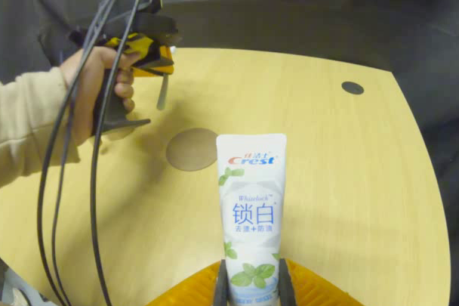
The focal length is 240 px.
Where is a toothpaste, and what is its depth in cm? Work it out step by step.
Location: (251, 211)
Opposite edges: (223, 244), (280, 244)
Size in the image = 280 − 223 = 57 px
Actual size ≈ 3.0 cm
Distance = focal length × actual size / size in the image = 240 × 3.0 / 57 = 12.6 cm
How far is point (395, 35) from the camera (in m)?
0.44
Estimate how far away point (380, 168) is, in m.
0.36
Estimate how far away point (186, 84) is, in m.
0.51
